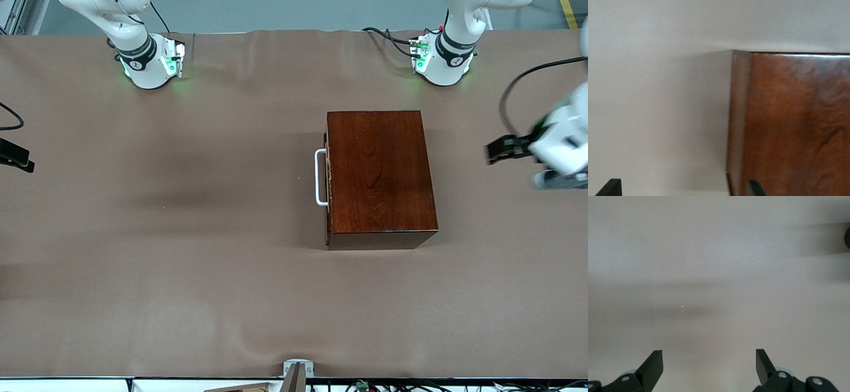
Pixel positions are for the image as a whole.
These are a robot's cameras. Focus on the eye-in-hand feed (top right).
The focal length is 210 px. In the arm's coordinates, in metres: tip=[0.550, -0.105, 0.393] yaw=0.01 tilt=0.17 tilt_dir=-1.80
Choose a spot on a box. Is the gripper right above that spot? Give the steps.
Box: at (805, 141)
Where the gripper would land: (699, 94)
Gap right in the picture: about 0.182 m
Gap up in the picture: about -0.041 m
Picture right, in the arm's axes = (cos(yaw), sin(yaw)) = (cos(0.01), sin(0.01)) = (1.000, 0.010)
Picture up, in the arm's axes = (-sin(yaw), cos(yaw)) = (-0.010, 1.000)
Move = gap right * picture right + gap up * picture up = 0.182 * (1.000, 0.010) + (-0.041) * (-0.010, 1.000) = (0.182, -0.039) m
New position = tip + move = (0.550, -0.105) + (0.182, -0.039) = (0.732, -0.144) m
Length of the move = sqrt(0.182^2 + (-0.039)^2) = 0.186 m
Lined up (within 0.02 m)? 0.186 >= 0.02, so no
